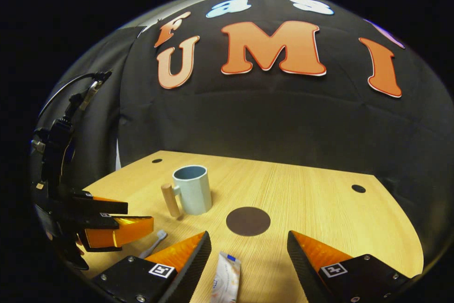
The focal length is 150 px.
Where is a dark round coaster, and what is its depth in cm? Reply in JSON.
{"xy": [247, 219], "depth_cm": 28.7}
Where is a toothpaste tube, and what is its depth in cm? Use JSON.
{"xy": [222, 281], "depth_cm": 15.0}
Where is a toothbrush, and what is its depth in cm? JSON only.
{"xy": [162, 233], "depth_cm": 23.3}
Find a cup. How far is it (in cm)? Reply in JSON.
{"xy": [200, 202], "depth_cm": 29.0}
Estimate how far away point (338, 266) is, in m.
0.062
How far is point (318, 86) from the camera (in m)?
0.348
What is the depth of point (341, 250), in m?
0.194
